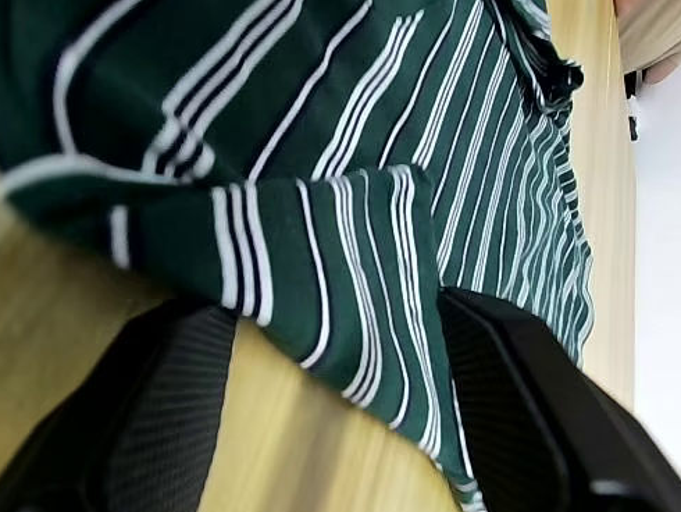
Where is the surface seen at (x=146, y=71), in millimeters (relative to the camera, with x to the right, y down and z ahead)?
(-39, -37, 85)

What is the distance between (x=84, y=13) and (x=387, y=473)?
0.538 feet

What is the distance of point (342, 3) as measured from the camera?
0.13 metres

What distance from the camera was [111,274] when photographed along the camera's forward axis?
8.7 centimetres

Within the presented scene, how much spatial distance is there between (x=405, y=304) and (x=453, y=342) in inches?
2.75

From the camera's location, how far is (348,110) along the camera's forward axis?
0.14 meters

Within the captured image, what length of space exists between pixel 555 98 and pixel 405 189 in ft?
0.75

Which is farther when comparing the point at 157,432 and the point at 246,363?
the point at 246,363

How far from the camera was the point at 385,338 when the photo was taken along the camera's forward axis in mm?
148

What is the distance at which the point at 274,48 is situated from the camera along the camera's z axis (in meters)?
0.11

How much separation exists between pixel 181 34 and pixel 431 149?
122 mm

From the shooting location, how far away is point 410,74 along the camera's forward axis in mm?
171

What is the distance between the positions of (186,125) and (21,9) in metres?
0.03

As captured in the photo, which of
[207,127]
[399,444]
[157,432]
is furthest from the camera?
[399,444]

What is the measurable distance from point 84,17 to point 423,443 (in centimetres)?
16.9

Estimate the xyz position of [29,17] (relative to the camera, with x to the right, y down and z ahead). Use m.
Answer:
(-0.052, -0.040, 0.071)

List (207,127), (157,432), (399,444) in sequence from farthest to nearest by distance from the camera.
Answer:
1. (399,444)
2. (207,127)
3. (157,432)

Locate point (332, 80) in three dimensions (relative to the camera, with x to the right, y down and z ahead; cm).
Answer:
(-0.2, -5.4, 13.1)

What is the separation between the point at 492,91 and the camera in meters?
0.25

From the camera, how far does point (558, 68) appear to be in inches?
12.28

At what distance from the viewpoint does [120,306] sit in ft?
0.29

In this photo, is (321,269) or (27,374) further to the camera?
(321,269)

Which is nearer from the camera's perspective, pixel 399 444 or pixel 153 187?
pixel 153 187
